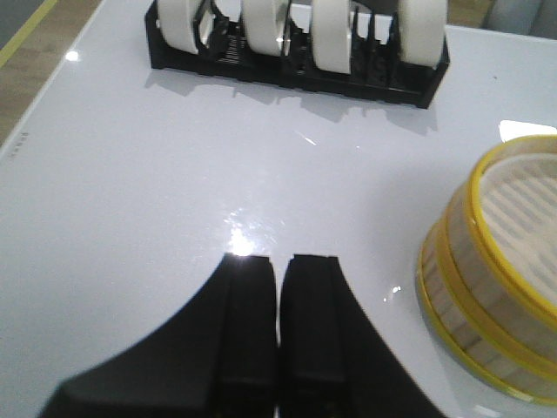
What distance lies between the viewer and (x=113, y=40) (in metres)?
0.643

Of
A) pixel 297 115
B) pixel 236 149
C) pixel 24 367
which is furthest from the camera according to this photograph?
pixel 297 115

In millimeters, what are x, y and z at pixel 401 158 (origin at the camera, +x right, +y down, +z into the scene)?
(158, -41, 551)

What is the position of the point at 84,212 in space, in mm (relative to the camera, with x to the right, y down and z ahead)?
(-208, 25, 458)

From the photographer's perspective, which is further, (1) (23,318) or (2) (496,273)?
(1) (23,318)

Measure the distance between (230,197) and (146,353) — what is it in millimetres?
418

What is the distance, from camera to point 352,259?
1.489 ft

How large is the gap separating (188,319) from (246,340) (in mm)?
12

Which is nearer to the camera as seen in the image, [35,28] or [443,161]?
[443,161]

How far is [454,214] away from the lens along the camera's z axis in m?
0.385

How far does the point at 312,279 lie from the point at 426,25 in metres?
0.522

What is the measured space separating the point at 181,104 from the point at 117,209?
181 mm

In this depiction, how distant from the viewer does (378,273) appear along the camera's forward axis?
1.465ft

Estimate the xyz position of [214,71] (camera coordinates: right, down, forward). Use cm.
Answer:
(-9.2, -16.8, 61.0)

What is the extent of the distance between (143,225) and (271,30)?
0.303 m

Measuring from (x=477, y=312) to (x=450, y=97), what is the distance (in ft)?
1.234

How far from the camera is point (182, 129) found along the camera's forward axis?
54.8cm

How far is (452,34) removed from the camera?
735 mm

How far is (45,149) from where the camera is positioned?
0.507 meters

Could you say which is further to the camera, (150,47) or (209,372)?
(150,47)

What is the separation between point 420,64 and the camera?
1.907ft

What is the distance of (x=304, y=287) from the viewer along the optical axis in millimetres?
98

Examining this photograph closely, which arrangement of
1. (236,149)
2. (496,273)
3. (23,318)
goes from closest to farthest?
(496,273) < (23,318) < (236,149)
